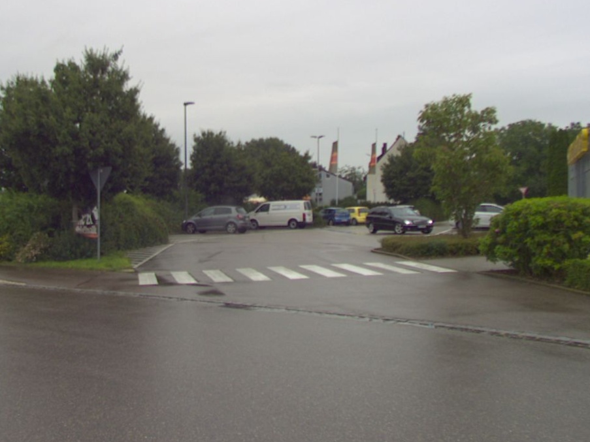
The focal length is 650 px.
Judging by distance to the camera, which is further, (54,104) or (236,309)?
(54,104)

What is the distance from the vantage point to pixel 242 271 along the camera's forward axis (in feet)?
51.3

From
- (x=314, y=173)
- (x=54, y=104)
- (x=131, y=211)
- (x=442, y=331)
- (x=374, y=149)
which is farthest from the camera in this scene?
(x=374, y=149)

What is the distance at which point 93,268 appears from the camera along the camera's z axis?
1685 cm

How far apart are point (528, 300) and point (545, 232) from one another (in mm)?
1456

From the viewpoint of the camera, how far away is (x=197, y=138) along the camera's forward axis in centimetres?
4596

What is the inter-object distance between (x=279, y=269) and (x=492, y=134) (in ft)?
22.3

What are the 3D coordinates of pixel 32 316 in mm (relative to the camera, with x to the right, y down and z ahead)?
(-3860, 1384, 9129)

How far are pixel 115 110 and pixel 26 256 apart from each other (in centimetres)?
512

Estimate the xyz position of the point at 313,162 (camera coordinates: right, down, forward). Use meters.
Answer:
(1.32, -4.46, 52.91)

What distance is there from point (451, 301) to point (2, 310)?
7.14m

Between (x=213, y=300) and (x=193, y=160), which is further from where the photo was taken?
(x=193, y=160)

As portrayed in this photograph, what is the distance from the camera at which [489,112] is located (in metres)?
19.4

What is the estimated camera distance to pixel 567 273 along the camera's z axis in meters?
12.4

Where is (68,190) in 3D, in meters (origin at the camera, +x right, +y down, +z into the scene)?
(-6.73, -0.90, 18.68)

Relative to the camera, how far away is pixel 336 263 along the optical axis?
17.0m

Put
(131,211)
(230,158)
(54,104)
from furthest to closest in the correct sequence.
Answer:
1. (230,158)
2. (131,211)
3. (54,104)

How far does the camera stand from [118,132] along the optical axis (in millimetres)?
18292

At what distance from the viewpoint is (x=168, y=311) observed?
1007cm

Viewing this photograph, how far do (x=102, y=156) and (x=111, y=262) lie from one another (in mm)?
2966

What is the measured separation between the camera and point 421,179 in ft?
194

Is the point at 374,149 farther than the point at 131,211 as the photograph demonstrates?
Yes

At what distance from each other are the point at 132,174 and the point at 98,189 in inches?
70.9
